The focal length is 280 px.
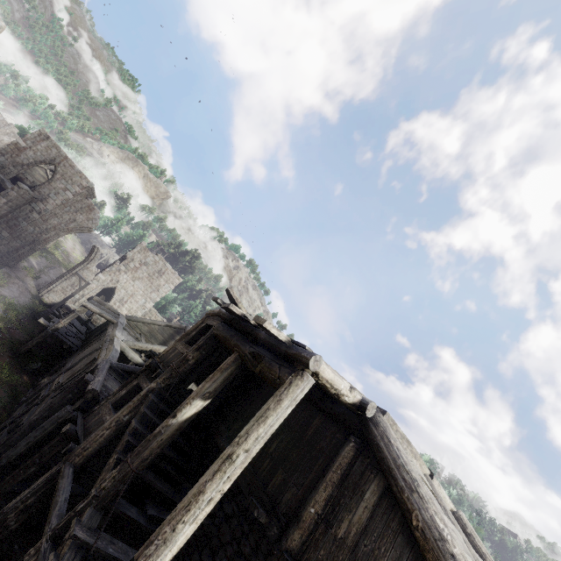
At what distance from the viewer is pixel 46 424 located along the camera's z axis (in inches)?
362

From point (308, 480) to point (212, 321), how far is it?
5.85 metres

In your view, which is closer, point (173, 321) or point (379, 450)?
point (379, 450)

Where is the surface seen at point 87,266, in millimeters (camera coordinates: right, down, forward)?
(-19811, -1393, 28750)

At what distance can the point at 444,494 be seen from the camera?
24.3 ft

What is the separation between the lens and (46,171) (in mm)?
35062

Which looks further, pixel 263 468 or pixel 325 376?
pixel 263 468

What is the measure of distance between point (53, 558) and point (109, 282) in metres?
29.4

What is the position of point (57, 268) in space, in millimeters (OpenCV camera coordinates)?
(-29352, -1557, 36906)

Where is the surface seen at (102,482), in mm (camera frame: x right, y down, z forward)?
(-3557, 4049, 5621)

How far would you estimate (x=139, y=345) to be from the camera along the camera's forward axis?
1662 centimetres

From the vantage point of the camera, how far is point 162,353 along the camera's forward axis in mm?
10227

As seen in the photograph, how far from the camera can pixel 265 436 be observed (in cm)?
472

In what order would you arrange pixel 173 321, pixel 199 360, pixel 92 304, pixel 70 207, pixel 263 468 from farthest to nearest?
pixel 173 321, pixel 70 207, pixel 92 304, pixel 199 360, pixel 263 468

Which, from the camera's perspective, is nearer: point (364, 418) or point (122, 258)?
point (364, 418)

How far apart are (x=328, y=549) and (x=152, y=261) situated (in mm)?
31947

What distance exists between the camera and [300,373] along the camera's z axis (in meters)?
5.22

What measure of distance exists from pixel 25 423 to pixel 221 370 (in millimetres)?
9411

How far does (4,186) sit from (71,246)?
36613 mm

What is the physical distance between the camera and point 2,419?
13375 millimetres

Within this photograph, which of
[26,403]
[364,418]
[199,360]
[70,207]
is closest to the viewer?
[364,418]

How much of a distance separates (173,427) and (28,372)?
58.9 feet

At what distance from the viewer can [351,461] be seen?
18.4 ft
